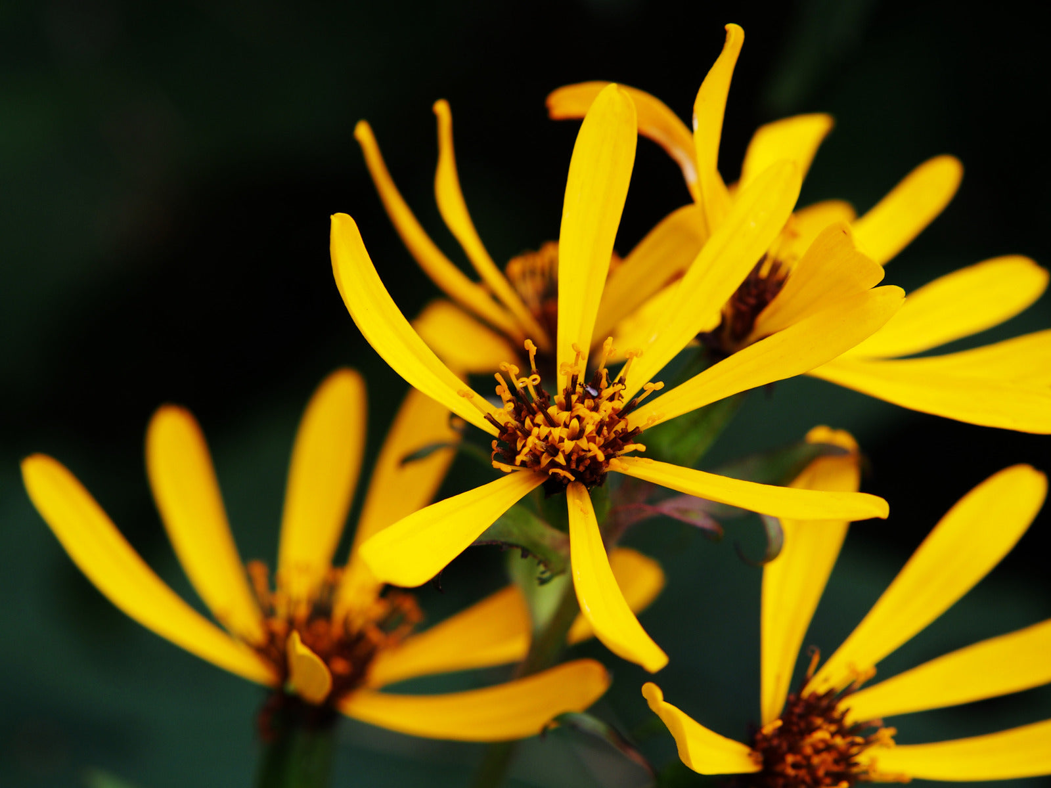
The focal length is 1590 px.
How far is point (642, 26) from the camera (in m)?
0.226
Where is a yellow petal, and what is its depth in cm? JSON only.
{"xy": [802, 570], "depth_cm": 17.3}
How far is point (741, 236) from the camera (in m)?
0.156
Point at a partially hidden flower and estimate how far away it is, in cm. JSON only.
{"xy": [311, 596], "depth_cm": 20.0}
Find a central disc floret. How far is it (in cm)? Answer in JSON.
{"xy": [565, 421], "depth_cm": 16.0}
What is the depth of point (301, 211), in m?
0.250
